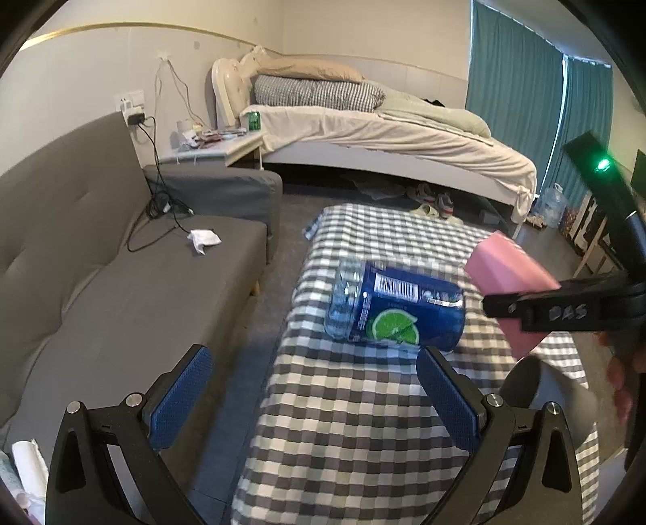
> In terms of distance from the camera, does point (179, 343) exceed point (475, 332)?
(a) Yes (b) No
a
> Quick one: depth of point (525, 245)?
(a) 52.6in (b) 98.9in
a
> Check whether point (294, 393) lies at a greater depth than point (273, 435).
(a) No (b) Yes
b
> In this picture, how far from the camera is point (180, 335)?
(a) 17.5in (b) 31.6in
a
